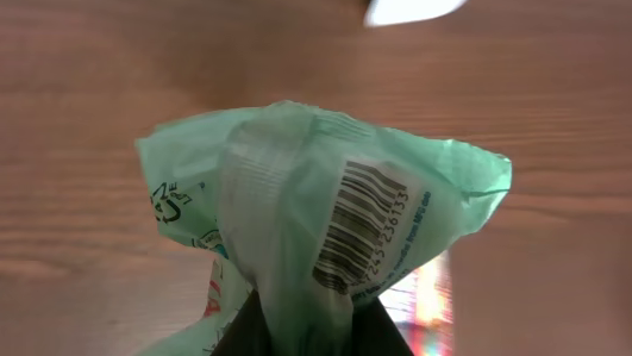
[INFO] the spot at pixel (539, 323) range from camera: 14.4in
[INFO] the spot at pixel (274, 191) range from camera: 3.1in
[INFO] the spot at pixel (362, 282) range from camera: 3.1in
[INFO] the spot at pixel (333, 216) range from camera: 3.1in
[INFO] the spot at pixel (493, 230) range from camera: 14.3in
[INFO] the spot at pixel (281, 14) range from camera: 13.3in
